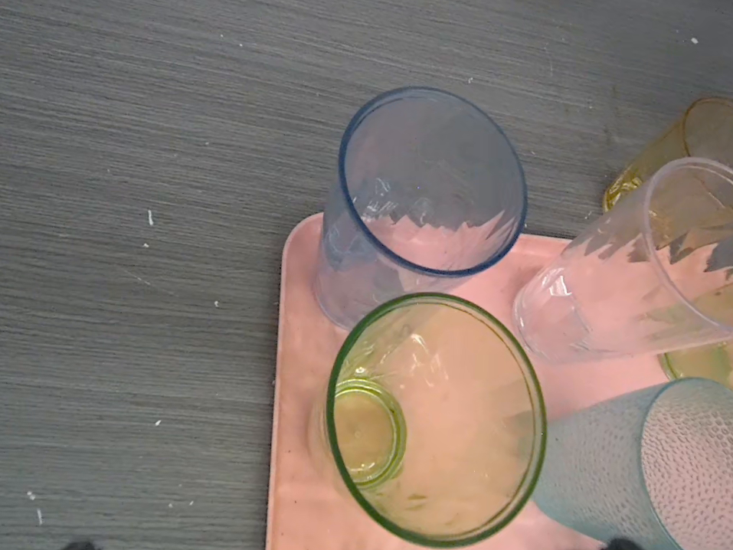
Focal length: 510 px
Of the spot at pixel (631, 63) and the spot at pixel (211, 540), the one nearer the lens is the spot at pixel (211, 540).
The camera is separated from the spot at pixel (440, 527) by 18.7 cm.
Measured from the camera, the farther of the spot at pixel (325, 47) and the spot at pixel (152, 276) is the spot at pixel (325, 47).
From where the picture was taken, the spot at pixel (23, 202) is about 30.4 cm away.
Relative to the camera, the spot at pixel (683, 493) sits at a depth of 22.8 cm.
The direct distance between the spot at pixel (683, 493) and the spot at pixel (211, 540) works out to 23.2 cm.
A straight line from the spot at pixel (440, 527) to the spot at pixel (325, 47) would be 33.6 cm long.
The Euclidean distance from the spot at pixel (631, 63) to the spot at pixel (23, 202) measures 51.0 cm.
